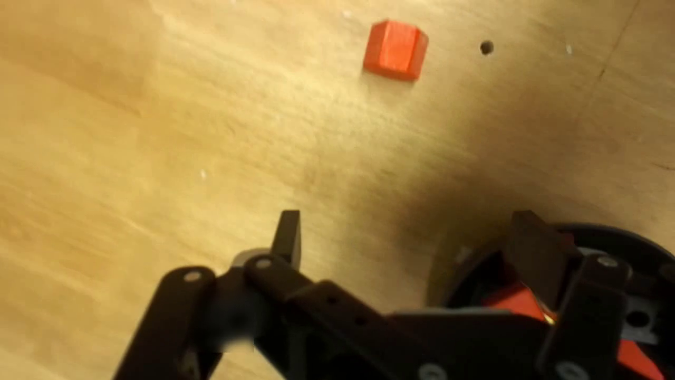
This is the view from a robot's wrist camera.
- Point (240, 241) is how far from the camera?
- Approximately 30.6 cm
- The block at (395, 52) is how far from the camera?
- Approximately 24.6 cm
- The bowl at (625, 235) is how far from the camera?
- Approximately 22.1 cm
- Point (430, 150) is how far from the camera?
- Approximately 28.6 cm
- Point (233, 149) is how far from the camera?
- Approximately 29.7 cm
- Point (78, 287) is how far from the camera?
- Approximately 32.0 cm
